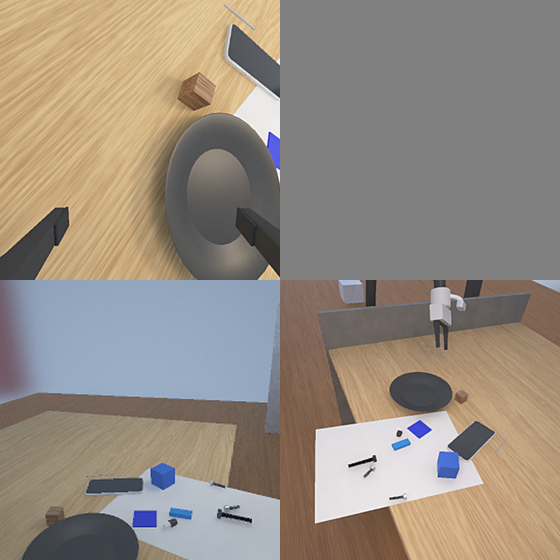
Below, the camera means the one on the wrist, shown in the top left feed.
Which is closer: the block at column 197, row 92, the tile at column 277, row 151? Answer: The block
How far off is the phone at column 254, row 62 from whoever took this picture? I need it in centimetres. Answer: ~39.5 centimetres
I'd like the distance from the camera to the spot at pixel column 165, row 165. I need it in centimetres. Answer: ~27.3 centimetres
